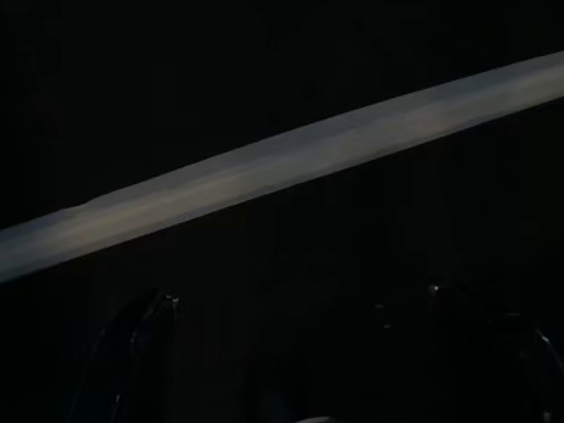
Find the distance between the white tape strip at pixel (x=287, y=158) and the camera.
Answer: Looking through the camera, the white tape strip at pixel (x=287, y=158) is about 657 mm away.
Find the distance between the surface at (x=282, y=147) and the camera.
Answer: Looking through the camera, the surface at (x=282, y=147) is about 661 mm away.
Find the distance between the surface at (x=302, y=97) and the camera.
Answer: Looking through the camera, the surface at (x=302, y=97) is about 678 mm away.
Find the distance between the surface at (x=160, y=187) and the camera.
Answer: Looking through the camera, the surface at (x=160, y=187) is about 645 mm away.
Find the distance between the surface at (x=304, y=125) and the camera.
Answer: Looking through the camera, the surface at (x=304, y=125) is about 668 mm away.
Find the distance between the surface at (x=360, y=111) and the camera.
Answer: Looking through the camera, the surface at (x=360, y=111) is about 681 mm away.
